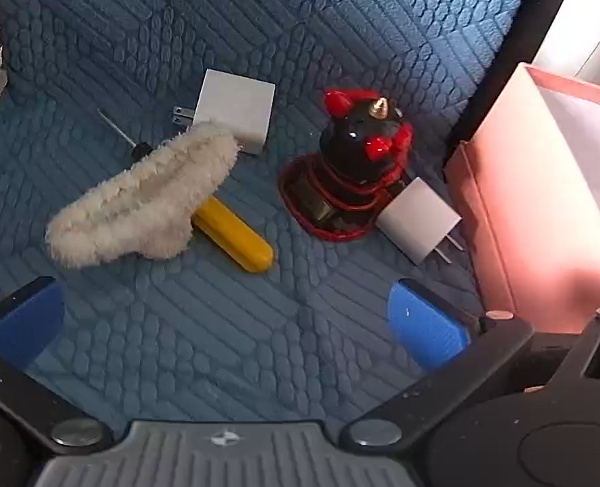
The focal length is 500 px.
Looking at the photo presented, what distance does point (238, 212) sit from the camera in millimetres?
326

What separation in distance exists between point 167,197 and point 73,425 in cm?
20.6

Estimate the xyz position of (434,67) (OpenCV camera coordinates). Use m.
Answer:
(0.100, -0.123, 0.340)

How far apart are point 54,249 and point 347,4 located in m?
0.230

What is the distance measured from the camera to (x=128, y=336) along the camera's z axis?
0.258 meters

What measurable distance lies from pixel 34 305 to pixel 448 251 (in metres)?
0.304

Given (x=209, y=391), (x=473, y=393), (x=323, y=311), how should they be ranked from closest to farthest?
(x=473, y=393)
(x=209, y=391)
(x=323, y=311)

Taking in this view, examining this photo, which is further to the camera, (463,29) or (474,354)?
(463,29)

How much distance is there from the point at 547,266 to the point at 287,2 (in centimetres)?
23.3

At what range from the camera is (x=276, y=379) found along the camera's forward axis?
0.887 feet

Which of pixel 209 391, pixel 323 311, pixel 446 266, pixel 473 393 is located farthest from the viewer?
pixel 446 266

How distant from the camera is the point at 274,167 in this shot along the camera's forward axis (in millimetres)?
351

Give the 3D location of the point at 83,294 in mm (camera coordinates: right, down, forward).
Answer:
(-119, 31, 262)

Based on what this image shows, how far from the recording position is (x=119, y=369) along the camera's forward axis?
9.73 inches

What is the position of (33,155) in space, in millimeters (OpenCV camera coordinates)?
(-175, -54, 295)

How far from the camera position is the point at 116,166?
1.034ft

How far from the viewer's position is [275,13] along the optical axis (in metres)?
0.292

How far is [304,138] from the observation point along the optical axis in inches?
14.02

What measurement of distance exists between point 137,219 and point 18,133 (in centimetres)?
13.2

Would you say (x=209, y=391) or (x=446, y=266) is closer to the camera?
(x=209, y=391)

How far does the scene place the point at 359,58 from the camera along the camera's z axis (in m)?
0.324

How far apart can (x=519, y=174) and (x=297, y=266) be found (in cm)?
16.4

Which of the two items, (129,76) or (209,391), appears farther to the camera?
(129,76)
